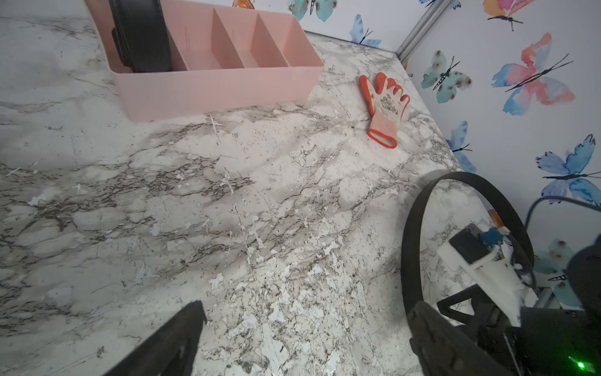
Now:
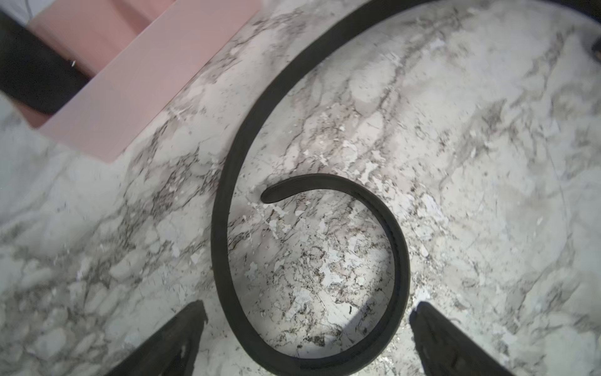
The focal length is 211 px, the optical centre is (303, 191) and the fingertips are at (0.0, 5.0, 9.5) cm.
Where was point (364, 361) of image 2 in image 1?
out of view
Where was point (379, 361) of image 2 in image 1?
out of view
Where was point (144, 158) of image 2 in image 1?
[168, 138]
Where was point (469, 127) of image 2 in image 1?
[396, 252]
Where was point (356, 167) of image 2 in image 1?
[324, 240]
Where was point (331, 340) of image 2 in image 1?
[257, 370]
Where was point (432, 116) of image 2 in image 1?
[379, 233]
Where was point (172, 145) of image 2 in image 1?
[198, 143]
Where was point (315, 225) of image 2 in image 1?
[282, 267]
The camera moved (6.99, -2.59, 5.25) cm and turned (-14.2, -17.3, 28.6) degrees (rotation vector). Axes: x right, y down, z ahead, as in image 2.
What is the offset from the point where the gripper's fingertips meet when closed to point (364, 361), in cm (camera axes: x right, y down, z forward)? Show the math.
Match in image 1: out of view, so can't triangulate
Estimated depth: about 17.2 cm
Right of the camera: about 5.0 cm
Down from the camera: about 13.0 cm
From the fingertips = (right, down, depth) - fingertips = (5.0, 13.0, 17.2) - (0.0, 5.0, 9.5) = (5.0, 8.0, 7.7) cm
Between the fingers? no
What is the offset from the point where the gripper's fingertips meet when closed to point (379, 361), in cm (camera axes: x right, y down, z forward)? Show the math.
Match in image 1: out of view, so can't triangulate
Estimated depth: about 18.7 cm
Right of the camera: about 6.8 cm
Down from the camera: about 14.1 cm
From the fingertips = (right, down, depth) - fingertips = (6.8, 14.1, 18.7) - (0.0, 5.0, 9.5) = (6.8, 9.1, 9.2) cm
Between the fingers? no
